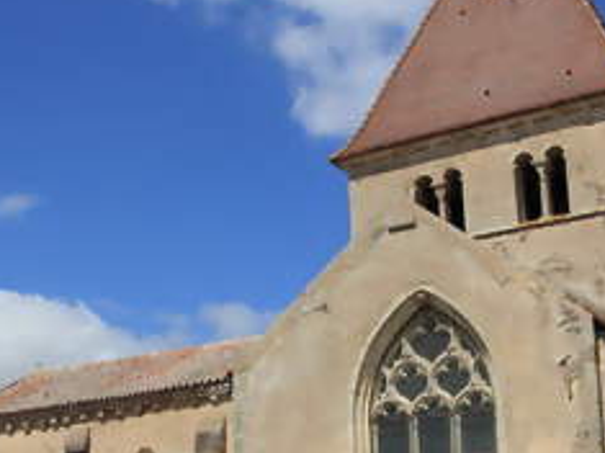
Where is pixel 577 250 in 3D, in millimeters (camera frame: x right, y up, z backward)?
(5350, -473, -22535)

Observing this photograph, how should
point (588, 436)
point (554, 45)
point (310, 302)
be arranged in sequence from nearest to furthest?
point (588, 436) < point (310, 302) < point (554, 45)

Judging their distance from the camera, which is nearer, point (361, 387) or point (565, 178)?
point (361, 387)

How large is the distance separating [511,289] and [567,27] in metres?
8.24

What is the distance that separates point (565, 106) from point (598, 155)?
124 centimetres

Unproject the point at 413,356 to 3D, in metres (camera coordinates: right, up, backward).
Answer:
(1.87, -2.19, -19.53)

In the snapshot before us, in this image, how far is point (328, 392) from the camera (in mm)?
19886

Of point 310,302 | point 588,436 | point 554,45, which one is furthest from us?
point 554,45

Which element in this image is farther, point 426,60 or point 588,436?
point 426,60

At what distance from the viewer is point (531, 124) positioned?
23625 mm

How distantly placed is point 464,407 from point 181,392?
899cm

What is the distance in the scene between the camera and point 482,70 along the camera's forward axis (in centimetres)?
2510

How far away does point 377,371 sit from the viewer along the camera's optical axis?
1977cm

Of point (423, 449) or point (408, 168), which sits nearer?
point (423, 449)

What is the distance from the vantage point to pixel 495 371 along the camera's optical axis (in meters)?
18.5

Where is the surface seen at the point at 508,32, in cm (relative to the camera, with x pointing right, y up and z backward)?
(443, 414, -2537)

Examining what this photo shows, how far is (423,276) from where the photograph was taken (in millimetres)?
19493

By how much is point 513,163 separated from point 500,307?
19.0ft

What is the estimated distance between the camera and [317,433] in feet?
64.8

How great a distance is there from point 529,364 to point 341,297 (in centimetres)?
369

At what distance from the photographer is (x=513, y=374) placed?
60.0 feet

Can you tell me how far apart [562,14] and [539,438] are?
1076 centimetres

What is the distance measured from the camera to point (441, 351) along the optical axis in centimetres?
1933
